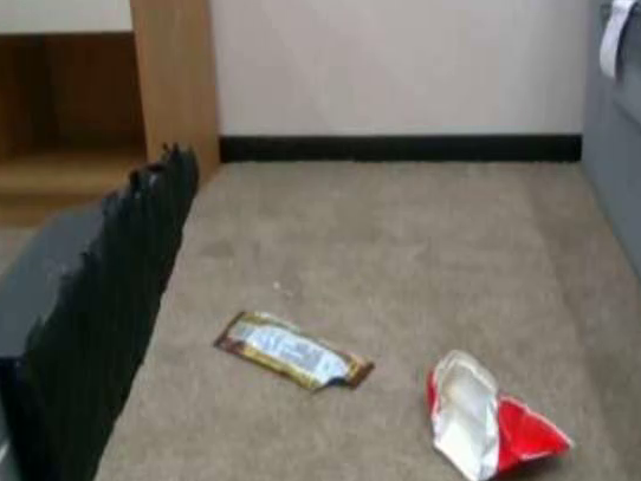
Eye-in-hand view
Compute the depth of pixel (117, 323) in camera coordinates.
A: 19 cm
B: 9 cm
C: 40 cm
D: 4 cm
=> B
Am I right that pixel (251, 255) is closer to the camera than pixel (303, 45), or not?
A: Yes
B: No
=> A
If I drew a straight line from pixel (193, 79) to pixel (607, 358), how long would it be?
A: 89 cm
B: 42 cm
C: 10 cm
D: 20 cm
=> A
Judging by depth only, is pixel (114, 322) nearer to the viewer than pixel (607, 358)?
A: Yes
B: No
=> A
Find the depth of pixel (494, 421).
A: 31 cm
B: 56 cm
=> B
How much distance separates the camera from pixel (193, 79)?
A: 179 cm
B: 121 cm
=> B
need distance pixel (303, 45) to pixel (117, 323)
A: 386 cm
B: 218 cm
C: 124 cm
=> C
